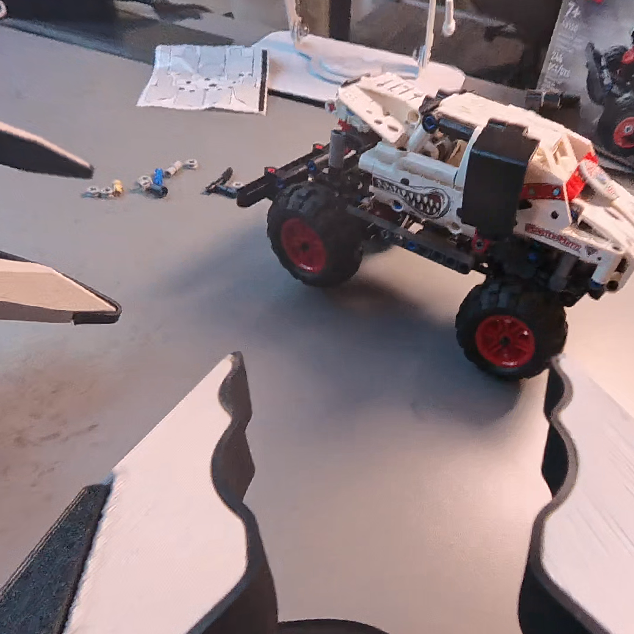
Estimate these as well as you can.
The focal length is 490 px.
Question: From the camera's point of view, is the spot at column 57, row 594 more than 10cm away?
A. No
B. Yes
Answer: A. No

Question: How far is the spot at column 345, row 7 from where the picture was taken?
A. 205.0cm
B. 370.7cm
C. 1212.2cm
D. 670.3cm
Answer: A. 205.0cm

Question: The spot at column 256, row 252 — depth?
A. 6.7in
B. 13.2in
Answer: B. 13.2in

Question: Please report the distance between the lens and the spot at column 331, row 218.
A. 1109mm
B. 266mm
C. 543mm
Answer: B. 266mm

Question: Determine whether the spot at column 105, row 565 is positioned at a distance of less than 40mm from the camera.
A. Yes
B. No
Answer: B. No

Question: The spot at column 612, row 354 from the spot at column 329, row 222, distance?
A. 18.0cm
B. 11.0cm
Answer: A. 18.0cm

